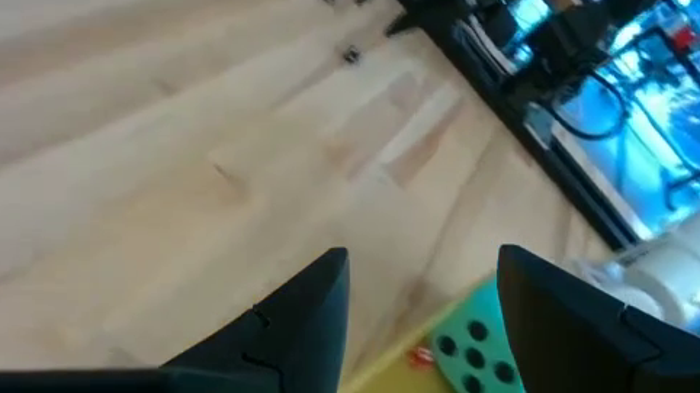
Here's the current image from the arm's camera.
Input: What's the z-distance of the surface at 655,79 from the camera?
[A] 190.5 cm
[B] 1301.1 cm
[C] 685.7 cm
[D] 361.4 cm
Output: [D]
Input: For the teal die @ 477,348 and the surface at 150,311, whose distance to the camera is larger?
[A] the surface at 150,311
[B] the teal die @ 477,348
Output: [B]
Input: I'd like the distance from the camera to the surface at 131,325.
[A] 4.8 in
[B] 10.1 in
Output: [B]
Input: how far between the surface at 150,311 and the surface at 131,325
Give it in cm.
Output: 1.2 cm
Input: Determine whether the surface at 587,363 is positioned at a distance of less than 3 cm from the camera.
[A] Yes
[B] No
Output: [B]
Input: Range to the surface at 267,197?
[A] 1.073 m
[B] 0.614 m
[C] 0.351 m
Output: [C]
